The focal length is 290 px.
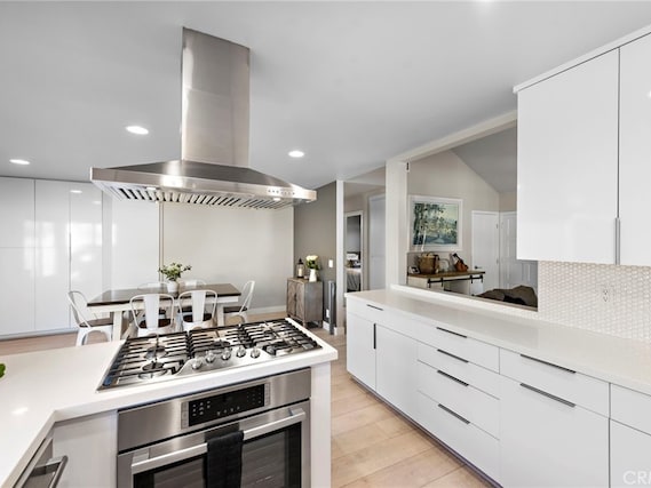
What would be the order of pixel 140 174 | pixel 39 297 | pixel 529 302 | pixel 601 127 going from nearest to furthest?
pixel 140 174 < pixel 601 127 < pixel 529 302 < pixel 39 297

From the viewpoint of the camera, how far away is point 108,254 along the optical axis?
4631 mm

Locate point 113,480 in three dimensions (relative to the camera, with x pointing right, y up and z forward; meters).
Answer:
(-0.74, -0.83, 1.00)

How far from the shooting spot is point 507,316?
6.97 ft

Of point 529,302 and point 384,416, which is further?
point 529,302

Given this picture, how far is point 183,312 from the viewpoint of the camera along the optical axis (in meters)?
3.83

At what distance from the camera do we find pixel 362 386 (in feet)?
9.42

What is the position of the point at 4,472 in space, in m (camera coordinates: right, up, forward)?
(-0.76, -0.54, 0.67)

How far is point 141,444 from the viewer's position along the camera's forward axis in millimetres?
1026

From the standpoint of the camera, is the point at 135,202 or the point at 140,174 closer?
the point at 140,174

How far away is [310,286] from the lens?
15.5ft

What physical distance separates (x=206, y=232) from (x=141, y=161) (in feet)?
6.46

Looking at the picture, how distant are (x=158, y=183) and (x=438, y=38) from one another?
4.68ft

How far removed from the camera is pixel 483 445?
170cm

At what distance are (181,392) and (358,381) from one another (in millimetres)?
2198

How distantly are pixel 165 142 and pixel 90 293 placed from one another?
3.29 m

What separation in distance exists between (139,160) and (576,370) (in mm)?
4180

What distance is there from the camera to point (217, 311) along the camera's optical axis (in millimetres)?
3680

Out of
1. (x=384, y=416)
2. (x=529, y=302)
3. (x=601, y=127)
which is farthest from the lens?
(x=529, y=302)

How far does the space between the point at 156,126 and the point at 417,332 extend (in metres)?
2.65

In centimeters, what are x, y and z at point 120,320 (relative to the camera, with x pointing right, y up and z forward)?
(-231, -86, 322)

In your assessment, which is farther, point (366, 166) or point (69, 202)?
point (69, 202)

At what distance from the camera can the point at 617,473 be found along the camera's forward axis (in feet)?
3.92
